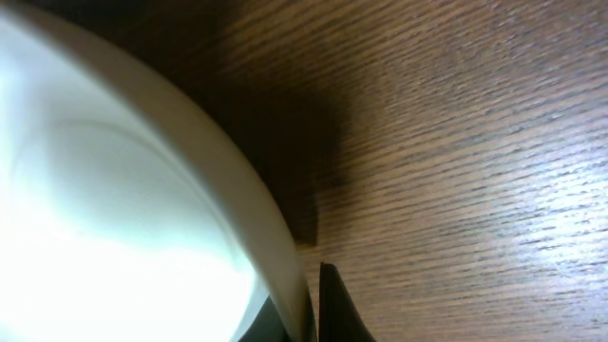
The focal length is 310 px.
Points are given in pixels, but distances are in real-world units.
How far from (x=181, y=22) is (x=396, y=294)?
0.370 feet

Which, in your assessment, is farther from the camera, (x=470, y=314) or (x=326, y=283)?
(x=470, y=314)

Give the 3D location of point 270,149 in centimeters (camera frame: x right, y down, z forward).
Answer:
(-1.0, -0.7, 10.0)

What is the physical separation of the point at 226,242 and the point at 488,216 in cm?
8.4

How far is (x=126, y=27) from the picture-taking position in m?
0.10

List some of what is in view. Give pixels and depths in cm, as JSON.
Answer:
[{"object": "big white bowl", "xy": [115, 218], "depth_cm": 11.8}]

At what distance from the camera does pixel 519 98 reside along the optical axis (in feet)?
0.25

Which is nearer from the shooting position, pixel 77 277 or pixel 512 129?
pixel 512 129

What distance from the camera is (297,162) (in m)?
0.10

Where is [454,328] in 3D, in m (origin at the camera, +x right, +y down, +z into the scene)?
(0.053, 0.054, 0.105)

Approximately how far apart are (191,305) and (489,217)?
0.374ft

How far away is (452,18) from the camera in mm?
75

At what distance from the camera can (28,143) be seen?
11.5 cm

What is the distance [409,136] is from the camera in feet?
0.29

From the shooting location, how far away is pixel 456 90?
81 mm

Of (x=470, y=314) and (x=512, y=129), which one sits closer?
(x=512, y=129)

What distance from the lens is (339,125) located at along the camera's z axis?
91 mm

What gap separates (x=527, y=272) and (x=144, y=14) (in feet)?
0.46
